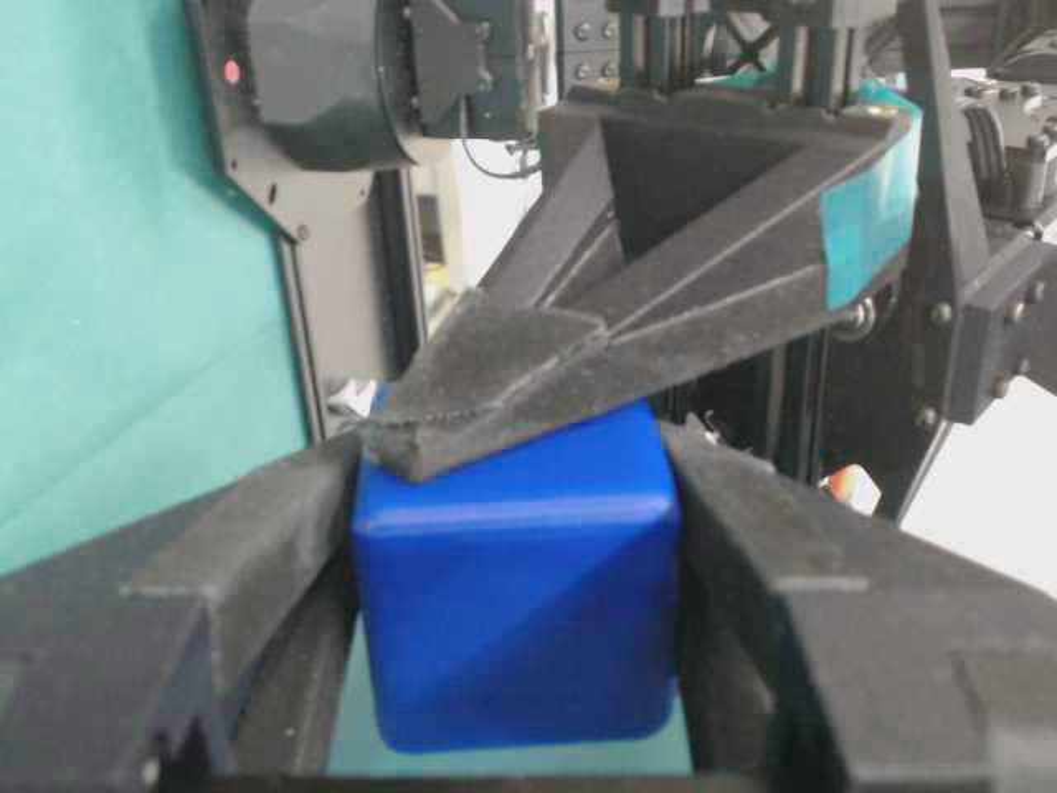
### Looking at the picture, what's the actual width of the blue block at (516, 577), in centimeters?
4

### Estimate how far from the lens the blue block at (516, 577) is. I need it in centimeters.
12

